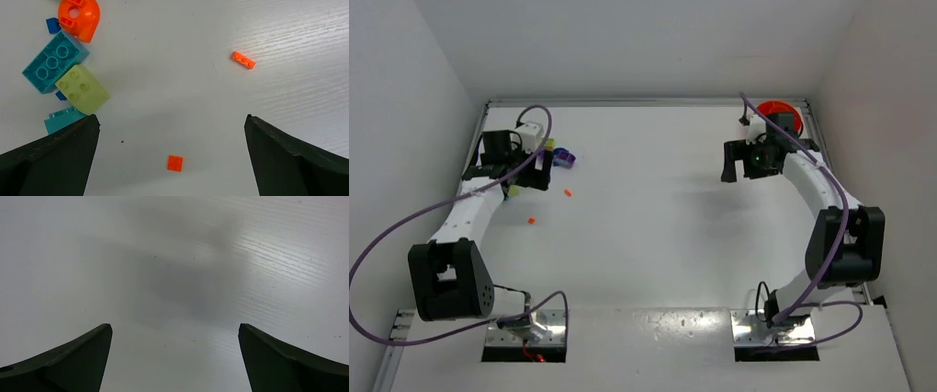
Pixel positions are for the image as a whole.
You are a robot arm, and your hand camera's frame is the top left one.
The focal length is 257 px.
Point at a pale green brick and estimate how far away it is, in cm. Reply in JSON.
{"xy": [82, 89], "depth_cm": 26.3}
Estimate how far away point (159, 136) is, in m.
0.284
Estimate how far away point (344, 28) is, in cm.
25.8
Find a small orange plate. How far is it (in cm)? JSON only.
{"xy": [244, 60], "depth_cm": 26.2}
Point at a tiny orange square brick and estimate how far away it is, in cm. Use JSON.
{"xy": [175, 162], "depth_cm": 28.4}
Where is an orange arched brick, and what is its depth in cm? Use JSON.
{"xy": [80, 13], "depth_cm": 26.6}
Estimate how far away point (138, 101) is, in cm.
28.2
